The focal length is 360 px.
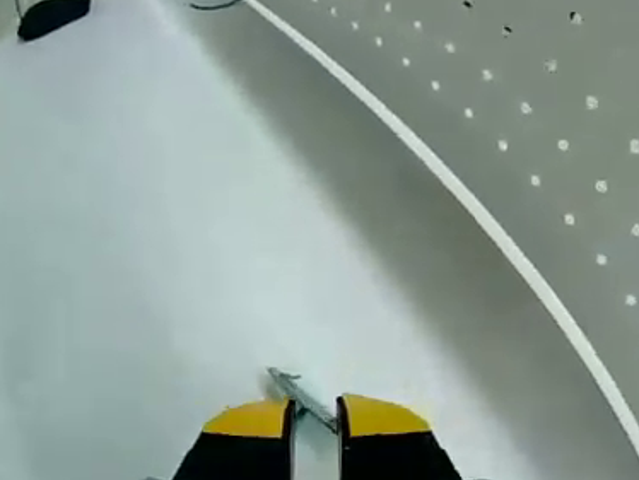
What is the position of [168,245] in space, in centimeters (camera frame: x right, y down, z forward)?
(-7.3, 0.3, 16.5)

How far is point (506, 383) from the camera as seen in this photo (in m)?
0.147

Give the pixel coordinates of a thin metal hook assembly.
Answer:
(298, 393)

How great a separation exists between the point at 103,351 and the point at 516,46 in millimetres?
228

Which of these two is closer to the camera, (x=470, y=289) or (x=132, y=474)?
(x=132, y=474)

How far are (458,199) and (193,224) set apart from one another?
0.490 ft

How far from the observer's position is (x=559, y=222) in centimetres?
14.9

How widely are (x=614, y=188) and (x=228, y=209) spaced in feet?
0.604

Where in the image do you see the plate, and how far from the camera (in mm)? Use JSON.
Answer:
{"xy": [585, 64], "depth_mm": 103}

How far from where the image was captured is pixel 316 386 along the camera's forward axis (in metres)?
0.140

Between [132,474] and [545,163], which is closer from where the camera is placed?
[132,474]

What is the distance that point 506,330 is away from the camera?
16.2cm

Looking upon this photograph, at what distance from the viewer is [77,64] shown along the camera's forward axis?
24.3 cm

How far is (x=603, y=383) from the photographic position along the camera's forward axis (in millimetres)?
147

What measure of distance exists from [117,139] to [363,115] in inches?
6.44

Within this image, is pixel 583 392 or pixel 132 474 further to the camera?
pixel 583 392

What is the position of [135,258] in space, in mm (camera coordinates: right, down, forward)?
(-88, 10, 159)

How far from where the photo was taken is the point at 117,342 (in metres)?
0.136

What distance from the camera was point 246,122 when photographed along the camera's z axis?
21.7 centimetres
